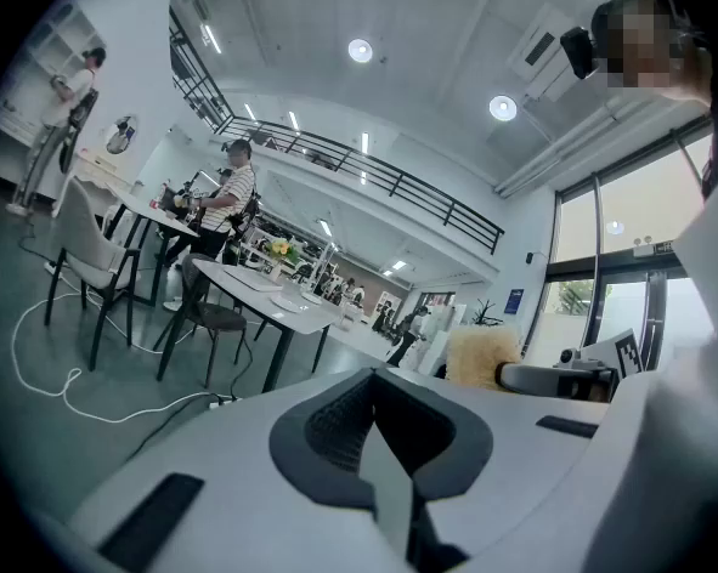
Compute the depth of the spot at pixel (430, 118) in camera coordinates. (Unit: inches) 112.9 inches
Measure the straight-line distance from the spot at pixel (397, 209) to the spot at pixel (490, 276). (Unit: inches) 89.0 inches
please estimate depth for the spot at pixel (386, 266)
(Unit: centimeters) 527.9 centimeters
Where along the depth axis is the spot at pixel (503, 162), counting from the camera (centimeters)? 286.4 centimeters
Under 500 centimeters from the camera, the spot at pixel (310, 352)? yes
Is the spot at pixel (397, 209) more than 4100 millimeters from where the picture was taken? no
